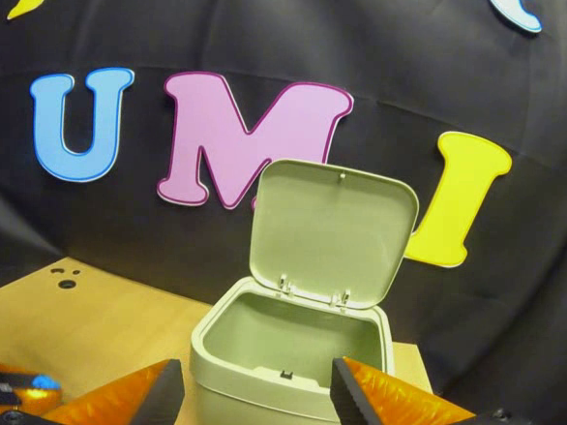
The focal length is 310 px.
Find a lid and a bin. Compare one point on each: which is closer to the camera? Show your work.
Lid: pixel (332, 212), depth ≈ 36.1 cm
Bin: pixel (298, 317), depth ≈ 43.5 cm
Comparison: 36.1 < 43.5
Answer: lid
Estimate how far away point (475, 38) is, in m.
0.355
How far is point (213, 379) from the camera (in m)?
0.252
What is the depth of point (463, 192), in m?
0.485
